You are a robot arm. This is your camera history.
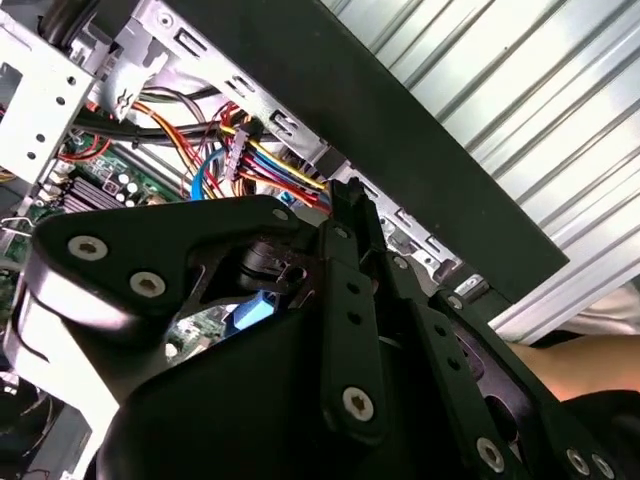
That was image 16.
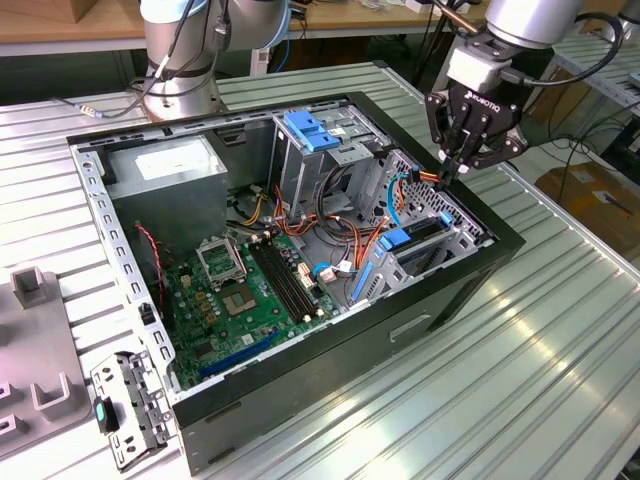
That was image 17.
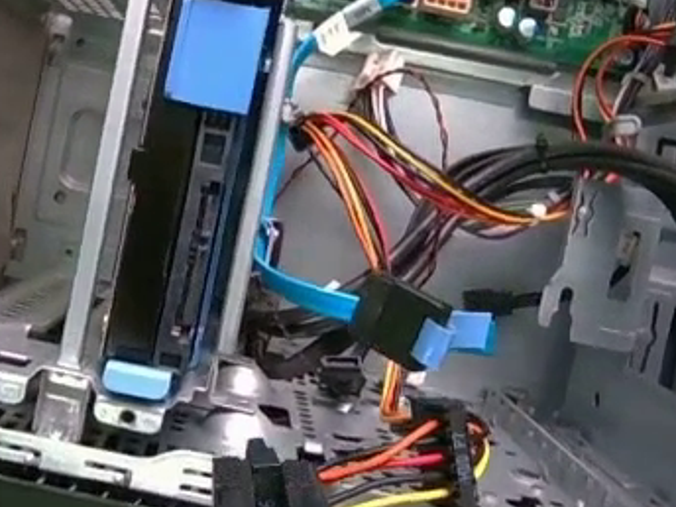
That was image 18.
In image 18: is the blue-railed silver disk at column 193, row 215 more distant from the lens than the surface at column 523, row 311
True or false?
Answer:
False
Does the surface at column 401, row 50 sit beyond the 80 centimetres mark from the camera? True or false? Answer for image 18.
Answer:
False
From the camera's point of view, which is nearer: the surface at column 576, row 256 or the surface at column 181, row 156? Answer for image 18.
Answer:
The surface at column 181, row 156
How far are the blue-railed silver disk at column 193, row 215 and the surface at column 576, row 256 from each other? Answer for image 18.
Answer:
About 16.5 centimetres
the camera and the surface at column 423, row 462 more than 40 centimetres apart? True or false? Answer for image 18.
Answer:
False
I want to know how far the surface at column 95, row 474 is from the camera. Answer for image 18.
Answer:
About 18.2 centimetres
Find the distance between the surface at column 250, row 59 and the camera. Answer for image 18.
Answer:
About 18.7 centimetres
